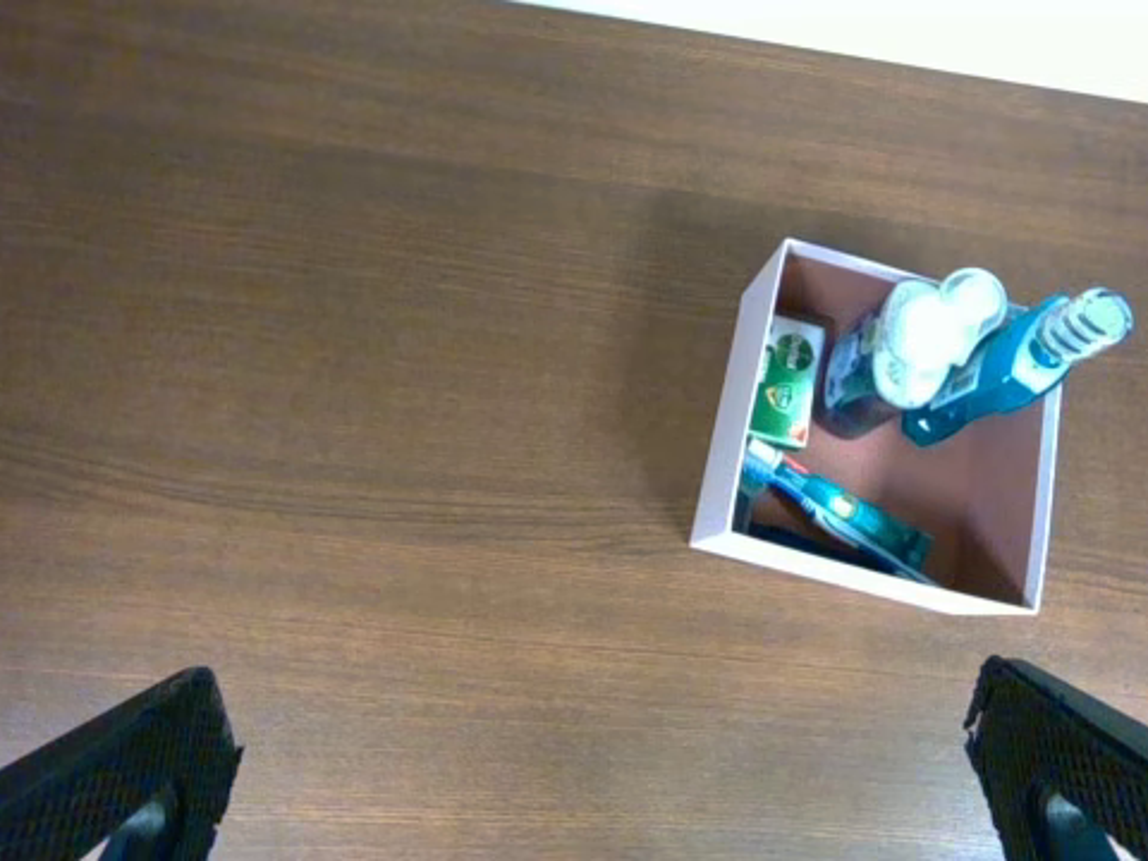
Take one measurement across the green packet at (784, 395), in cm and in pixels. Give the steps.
Real size ≈ 9.1 cm
Edges: (776, 447), (797, 322)
Size in the image = √((797 − 776)² + (447 − 322)²) = 127 px
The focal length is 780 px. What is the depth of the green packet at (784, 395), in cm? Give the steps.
Depth = focal length × real size ÷ size in the image = 780 × 9.1 ÷ 127 = 55.9 cm
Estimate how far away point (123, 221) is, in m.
0.529
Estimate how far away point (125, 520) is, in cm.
48.5
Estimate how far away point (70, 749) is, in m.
0.071
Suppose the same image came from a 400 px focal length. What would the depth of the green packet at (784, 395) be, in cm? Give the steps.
Depth = focal length × real size ÷ size in the image = 400 × 9.1 ÷ 127 = 28.7 cm
